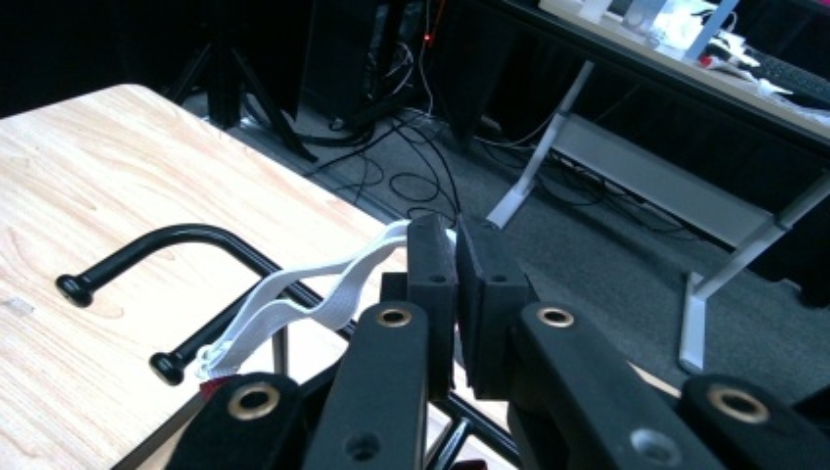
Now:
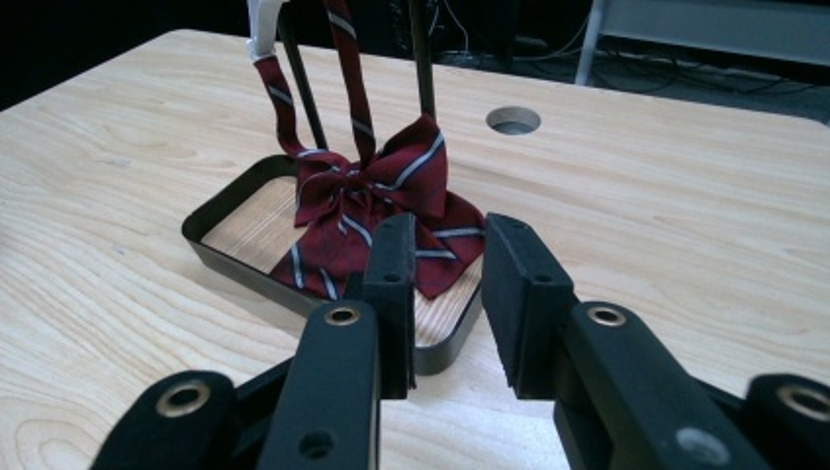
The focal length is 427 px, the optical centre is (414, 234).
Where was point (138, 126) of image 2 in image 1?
[55, 242]
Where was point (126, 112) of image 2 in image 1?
[43, 212]
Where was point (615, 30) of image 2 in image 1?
[564, 149]
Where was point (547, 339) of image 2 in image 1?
on the gripper
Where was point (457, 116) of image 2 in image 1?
hidden
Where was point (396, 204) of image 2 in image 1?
out of view
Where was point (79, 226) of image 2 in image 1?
out of view
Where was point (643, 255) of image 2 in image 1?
out of view
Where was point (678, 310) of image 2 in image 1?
out of view
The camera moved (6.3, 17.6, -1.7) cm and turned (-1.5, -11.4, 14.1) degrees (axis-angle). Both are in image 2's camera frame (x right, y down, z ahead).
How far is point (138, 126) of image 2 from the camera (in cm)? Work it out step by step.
In image 1: (55, 242)
Lens distortion: small
Corrected for the turn = (55, 242) rotated by (1.5, 11.4, -14.1) degrees = (190, 297)
Parallax in y = 297 - 126 = 171 px
Pixels from centre = 297 - 234 = 63 px
Depth = (focal length × move down - pixels from centre × move ahead) / parallax = (427 × 17.6 - 63 × (-1.7)) / 171 = (7515.2 - (-107.1)) / 171 = 7622.3 / 171 = 44.6 cm
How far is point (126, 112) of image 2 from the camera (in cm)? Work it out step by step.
In image 1: (43, 212)
Lens distortion: small
Corrected for the turn = (43, 212) rotated by (1.5, 11.4, -14.1) degrees = (175, 274)
Parallax in y = 274 - 112 = 162 px
Pixels from centre = 274 - 234 = 40 px
Depth = (focal length × move down - pixels from centre × move ahead) / parallax = (427 × 17.6 - 40 × (-1.7)) / 162 = (7515.2 - (-68)) / 162 = 7583.2 / 162 = 46.8 cm
